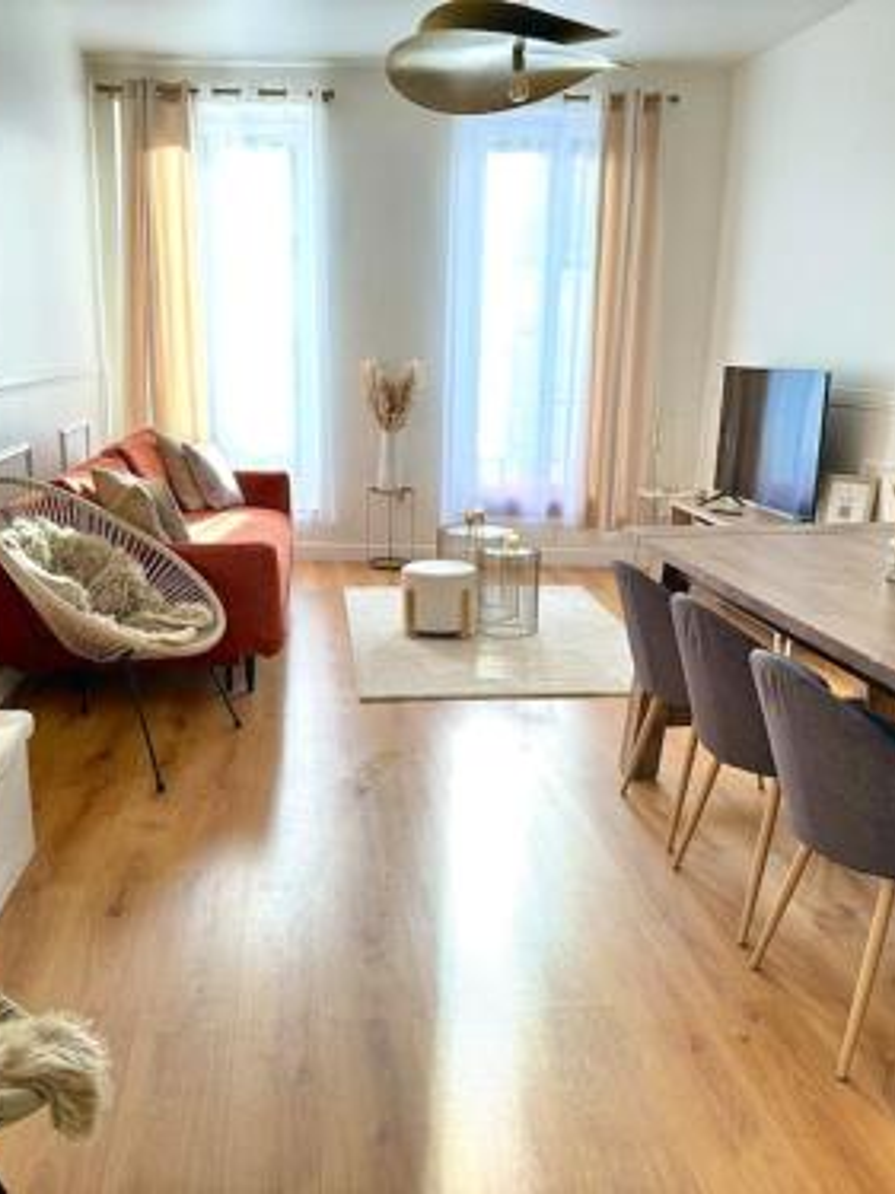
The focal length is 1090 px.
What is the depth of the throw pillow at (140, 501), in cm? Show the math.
Edge pixels: (90, 472), (187, 528)
Actual size ≈ 39.1 cm
Size in pixels = √((187 − 90)² + (528 − 472)²) = 112 px
Depth = focal length × actual size / size in pixels = 1090 × 39.1 / 112 = 380.5 cm
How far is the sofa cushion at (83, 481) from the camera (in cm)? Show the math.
Edge pixels: (60, 487), (116, 449)
Actual size ≈ 24.2 cm
Size in pixels = √((116 − 60)² + (487 − 449)²) = 68 px
Depth = focal length × actual size / size in pixels = 1090 × 24.2 / 68 = 387.9 cm
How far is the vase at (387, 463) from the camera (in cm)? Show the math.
Edge pixels: (390, 431), (386, 490)
Actual size ≈ 33.6 cm
Size in pixels = √((390 − 386)² + (490 − 431)²) = 59 px
Depth = focal length × actual size / size in pixels = 1090 × 33.6 / 59 = 620.7 cm
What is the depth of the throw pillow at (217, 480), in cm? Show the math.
Edge pixels: (201, 441), (227, 508)
Actual size ≈ 34.0 cm
Size in pixels = √((227 − 201)² + (508 − 441)²) = 72 px
Depth = focal length × actual size / size in pixels = 1090 × 34.0 / 72 = 514.7 cm
